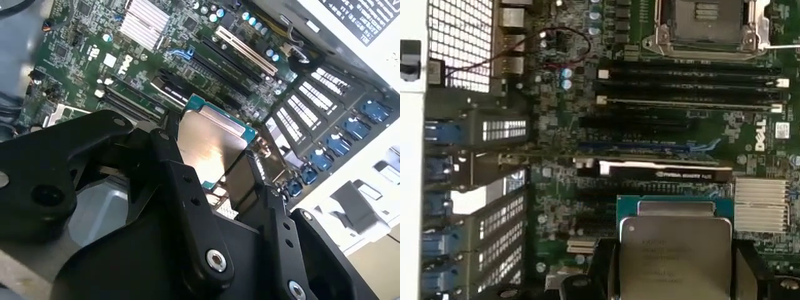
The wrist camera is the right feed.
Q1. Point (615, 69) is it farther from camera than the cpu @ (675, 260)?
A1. yep

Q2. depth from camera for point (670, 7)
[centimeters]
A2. roughly 32.4 centimeters

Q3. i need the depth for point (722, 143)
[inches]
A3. roughly 13.1 inches

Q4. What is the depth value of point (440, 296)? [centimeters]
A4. roughly 23.9 centimeters

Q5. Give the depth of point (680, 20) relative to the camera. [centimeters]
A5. roughly 32.4 centimeters

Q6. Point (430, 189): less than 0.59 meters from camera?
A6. yep

